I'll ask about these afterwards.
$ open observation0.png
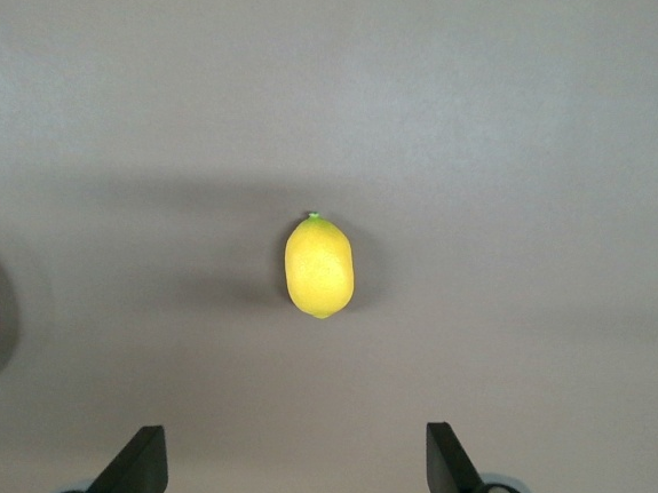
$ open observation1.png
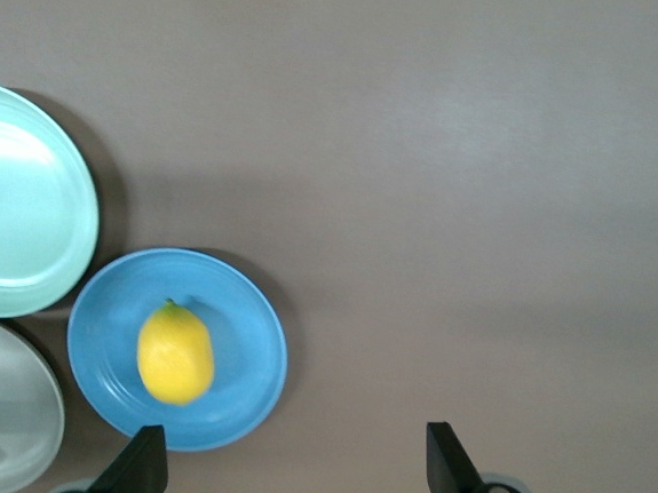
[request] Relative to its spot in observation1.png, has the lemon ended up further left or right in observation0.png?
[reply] right
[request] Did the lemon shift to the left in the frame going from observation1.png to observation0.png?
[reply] no
